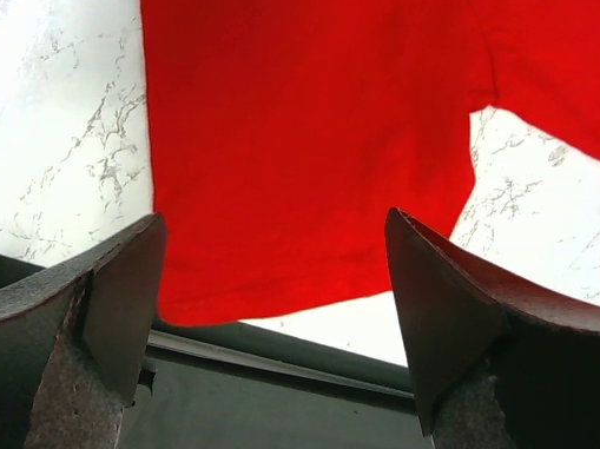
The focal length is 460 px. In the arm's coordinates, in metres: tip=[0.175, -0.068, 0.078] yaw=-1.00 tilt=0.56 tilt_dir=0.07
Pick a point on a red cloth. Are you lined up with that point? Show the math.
Red cloth: at (333, 25)
Spot straight below the gripper: (229, 152)
Gap right in the image ≈ 0.046 m
Gap up in the image ≈ 0.055 m
Image right, in the arm's axes = (cos(yaw), sin(yaw)) = (cos(-1.00), sin(-1.00)) = (0.540, -0.841)
Image up, in the arm's axes = (-sin(yaw), cos(yaw)) = (0.841, 0.540)
Move = gap right × image right + gap up × image up = 0.046 × (0.540, -0.841) + 0.055 × (0.841, 0.540) = (0.071, -0.009) m
Goal = tip + move = (0.175, -0.068) + (0.071, -0.009) = (0.246, -0.077) m
Distance to move = √(0.071² + (-0.009)²) = 0.072 m
Lined up (within 0.02 m)? 0.072 ≥ 0.02, so no
